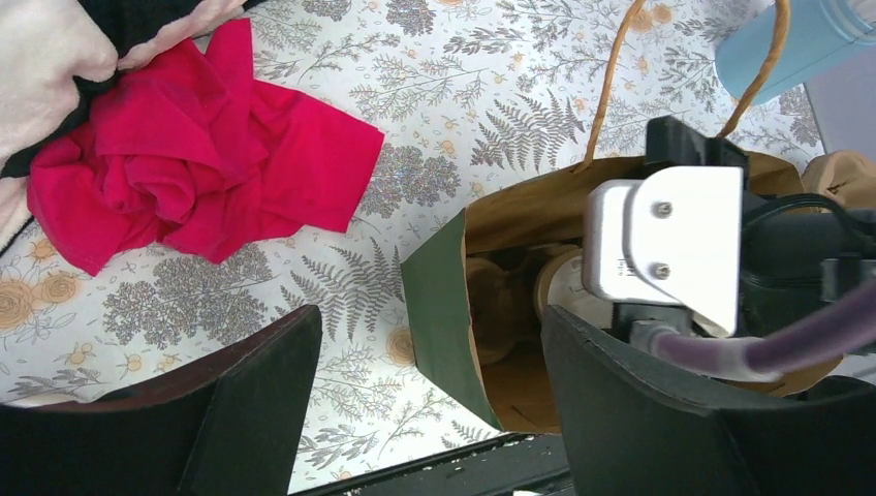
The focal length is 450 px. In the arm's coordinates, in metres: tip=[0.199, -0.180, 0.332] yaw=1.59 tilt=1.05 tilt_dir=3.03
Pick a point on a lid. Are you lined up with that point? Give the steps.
Lid: pixel (563, 289)
Where the gripper would land if it went straight down: (368, 321)
Error right in the picture ≈ 0.162 m
Error up in the picture ≈ 0.026 m
Picture right, in the arm's axes = (cos(yaw), sin(yaw)) = (cos(1.59), sin(1.59)) = (-0.019, 1.000)
Picture up, in the arm's axes = (-sin(yaw), cos(yaw)) = (-1.000, -0.019)
Move = error right × picture right + error up × picture up = 0.162 × (-0.019, 1.000) + 0.026 × (-1.000, -0.019) = (-0.029, 0.162) m
Target = tip + move = (0.199, -0.180) + (-0.029, 0.162) = (0.170, -0.018) m
Length of the move = √((-0.029)² + 0.162²) = 0.165 m
Lined up (within 0.02 m)? 0.165 ≥ 0.02, so no
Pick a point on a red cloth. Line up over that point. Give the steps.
Red cloth: pixel (196, 176)
Where the gripper would land if it went straight down: (368, 321)
Error right in the picture ≈ -0.154 m
Error up in the picture ≈ 0.121 m
Picture right, in the arm's axes = (cos(yaw), sin(yaw)) = (cos(1.59), sin(1.59)) = (-0.019, 1.000)
Picture up, in the arm's axes = (-sin(yaw), cos(yaw)) = (-1.000, -0.019)
Move = error right × picture right + error up × picture up = -0.154 × (-0.019, 1.000) + 0.121 × (-1.000, -0.019) = (-0.118, -0.156) m
Target = tip + move = (0.199, -0.180) + (-0.118, -0.156) = (0.081, -0.336) m
Length of the move = √((-0.118)² + (-0.156)²) = 0.196 m
Lined up already (within 0.02 m)? 0.196 ≥ 0.02, so no
